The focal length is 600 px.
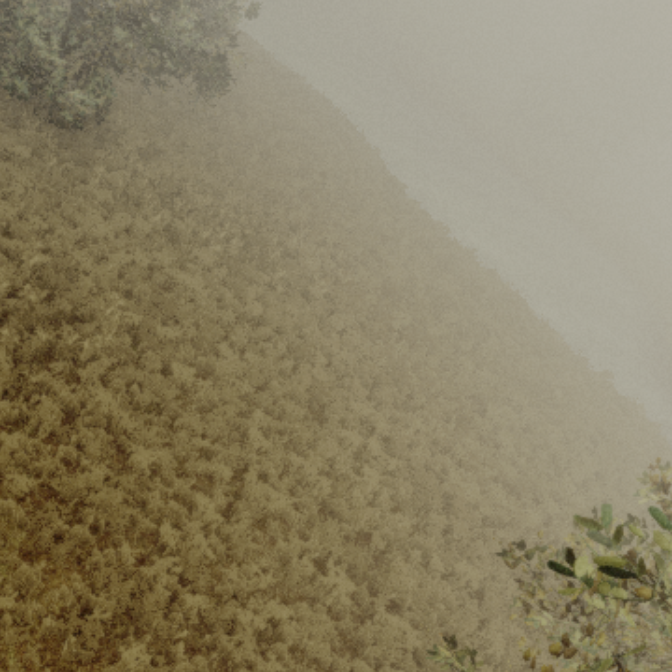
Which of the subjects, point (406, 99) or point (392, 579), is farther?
point (406, 99)

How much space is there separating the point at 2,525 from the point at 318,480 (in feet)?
22.0

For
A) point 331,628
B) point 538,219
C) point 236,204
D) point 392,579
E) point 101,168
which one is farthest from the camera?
point 538,219

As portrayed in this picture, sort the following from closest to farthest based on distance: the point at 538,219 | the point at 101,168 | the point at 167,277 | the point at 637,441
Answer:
the point at 167,277 < the point at 101,168 < the point at 637,441 < the point at 538,219

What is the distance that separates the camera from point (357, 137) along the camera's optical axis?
113 ft

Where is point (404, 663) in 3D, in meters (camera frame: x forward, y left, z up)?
(11.07, -1.10, -5.71)

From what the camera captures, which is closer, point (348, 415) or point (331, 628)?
point (331, 628)

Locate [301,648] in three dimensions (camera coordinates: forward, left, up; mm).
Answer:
(10082, 630, -5107)

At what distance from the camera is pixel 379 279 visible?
72.0 ft

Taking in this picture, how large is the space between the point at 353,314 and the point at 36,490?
11.5 m

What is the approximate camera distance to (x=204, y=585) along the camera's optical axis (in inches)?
376

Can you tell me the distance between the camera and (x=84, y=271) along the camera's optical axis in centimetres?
1337

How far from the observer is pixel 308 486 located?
1295 centimetres

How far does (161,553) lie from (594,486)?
1412 cm

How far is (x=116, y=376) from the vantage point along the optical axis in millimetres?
11622

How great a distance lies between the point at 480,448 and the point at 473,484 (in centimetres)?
156

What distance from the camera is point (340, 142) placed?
3133cm

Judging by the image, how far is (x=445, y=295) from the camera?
23299mm

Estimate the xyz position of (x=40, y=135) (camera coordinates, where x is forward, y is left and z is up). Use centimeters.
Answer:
(1518, 815, 554)

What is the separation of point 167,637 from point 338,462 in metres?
5.91
